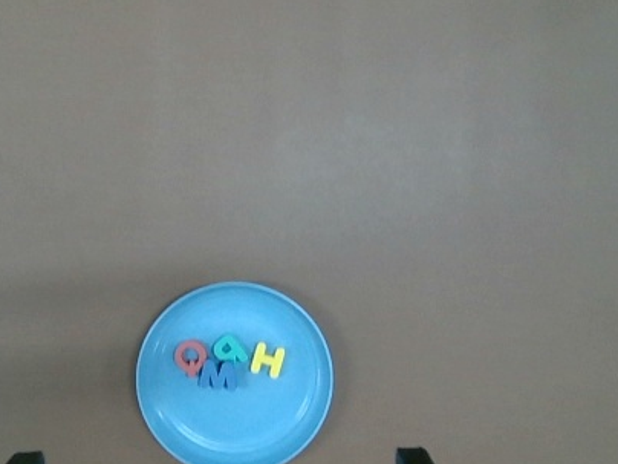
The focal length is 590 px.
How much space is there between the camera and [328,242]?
61.5 centimetres

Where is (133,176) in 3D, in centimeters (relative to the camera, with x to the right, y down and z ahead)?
(-18.0, -5.6, 59.5)

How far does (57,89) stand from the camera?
58.5cm

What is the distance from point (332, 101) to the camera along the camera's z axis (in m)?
0.61

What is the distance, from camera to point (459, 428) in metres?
0.63

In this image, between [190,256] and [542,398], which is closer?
[190,256]

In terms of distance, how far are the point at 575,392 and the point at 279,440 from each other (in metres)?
0.32

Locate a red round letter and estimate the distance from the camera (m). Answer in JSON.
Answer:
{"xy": [188, 359], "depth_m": 0.595}

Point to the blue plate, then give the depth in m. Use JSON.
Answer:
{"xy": [230, 434], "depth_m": 0.605}

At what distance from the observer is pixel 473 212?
629mm

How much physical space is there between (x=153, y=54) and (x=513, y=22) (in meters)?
0.37

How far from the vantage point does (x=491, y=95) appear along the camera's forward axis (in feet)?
2.06

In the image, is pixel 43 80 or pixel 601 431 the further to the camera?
pixel 601 431

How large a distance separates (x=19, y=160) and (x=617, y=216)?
24.54 inches

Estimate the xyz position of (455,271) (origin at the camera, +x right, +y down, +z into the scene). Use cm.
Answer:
(15.1, 4.2, 62.9)

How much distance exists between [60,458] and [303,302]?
303 millimetres

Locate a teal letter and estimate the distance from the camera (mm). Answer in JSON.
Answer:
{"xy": [230, 349], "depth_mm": 597}

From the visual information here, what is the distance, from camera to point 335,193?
2.015 ft

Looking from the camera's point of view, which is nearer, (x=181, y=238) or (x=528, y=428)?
(x=181, y=238)

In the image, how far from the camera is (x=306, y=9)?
1.992 ft
